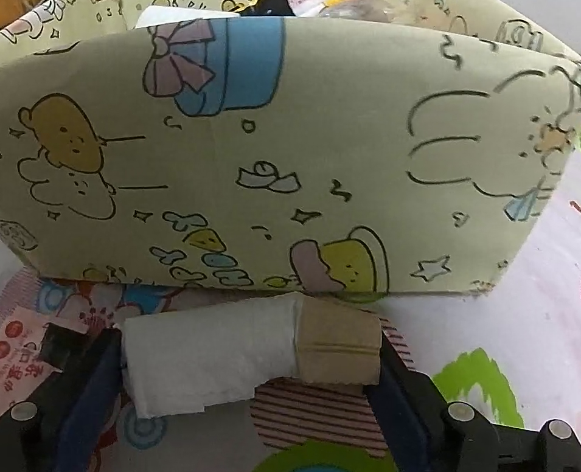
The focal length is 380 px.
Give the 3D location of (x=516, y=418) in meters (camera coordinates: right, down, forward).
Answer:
(0.084, 0.064, 0.106)

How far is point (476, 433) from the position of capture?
67mm

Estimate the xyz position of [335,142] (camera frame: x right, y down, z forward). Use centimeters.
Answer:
(1.0, -2.0, 8.0)

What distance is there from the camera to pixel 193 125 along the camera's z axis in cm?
7.6

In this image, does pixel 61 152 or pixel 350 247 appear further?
pixel 350 247

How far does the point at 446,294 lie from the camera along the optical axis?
139 mm

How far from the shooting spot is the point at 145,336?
10.2 cm

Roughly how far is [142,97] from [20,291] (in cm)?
12.6

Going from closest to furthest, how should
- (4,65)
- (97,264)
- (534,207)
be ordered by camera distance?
(4,65) → (534,207) → (97,264)

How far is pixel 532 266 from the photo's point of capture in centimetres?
14.7

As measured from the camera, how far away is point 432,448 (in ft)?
0.219

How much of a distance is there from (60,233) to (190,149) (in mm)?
61

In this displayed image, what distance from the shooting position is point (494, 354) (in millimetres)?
122

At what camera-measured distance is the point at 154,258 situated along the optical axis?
11.6 cm

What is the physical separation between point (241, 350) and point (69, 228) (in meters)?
0.066

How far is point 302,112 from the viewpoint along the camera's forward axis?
2.93 inches

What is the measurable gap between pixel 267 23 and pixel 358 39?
0.057ft

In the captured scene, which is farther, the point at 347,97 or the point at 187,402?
the point at 187,402

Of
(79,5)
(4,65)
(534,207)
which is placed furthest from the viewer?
(79,5)

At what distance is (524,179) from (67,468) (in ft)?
0.430

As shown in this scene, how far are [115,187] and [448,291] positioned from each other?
12.4 cm

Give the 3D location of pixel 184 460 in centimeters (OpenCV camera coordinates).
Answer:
(-3.1, 7.1, 10.0)

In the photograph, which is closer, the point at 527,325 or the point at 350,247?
the point at 350,247
